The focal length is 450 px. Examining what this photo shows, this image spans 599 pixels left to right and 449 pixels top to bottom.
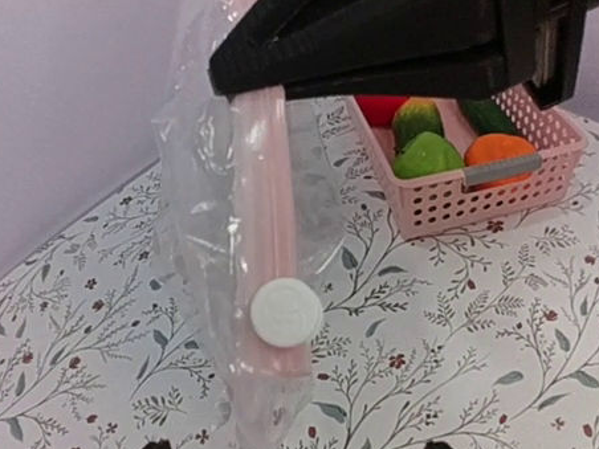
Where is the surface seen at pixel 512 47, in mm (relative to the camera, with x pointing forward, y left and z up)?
(95, -51, 43)

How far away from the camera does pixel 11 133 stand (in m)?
0.51

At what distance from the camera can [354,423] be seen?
325mm

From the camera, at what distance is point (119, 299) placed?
1.535 feet

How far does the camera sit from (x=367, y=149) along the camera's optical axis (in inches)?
20.16

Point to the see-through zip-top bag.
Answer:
(208,178)

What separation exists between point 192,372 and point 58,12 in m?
0.47

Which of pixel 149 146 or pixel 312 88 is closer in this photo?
pixel 312 88

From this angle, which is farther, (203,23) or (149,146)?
(149,146)

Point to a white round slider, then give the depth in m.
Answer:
(288, 311), 0.100 m

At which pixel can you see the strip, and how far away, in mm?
(267, 190), 112 mm

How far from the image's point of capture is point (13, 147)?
0.52m

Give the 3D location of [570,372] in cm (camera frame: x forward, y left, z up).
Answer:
(30.7, -21.9, -11.8)

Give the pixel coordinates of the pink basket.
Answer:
(538, 183)

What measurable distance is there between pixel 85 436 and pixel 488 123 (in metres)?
0.55

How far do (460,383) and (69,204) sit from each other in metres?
0.56

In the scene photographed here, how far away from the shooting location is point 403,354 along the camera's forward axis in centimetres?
35.8

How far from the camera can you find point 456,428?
0.992 ft

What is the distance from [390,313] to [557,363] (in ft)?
0.50

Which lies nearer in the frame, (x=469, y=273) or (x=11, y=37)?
(x=469, y=273)

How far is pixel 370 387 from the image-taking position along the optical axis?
1.128ft
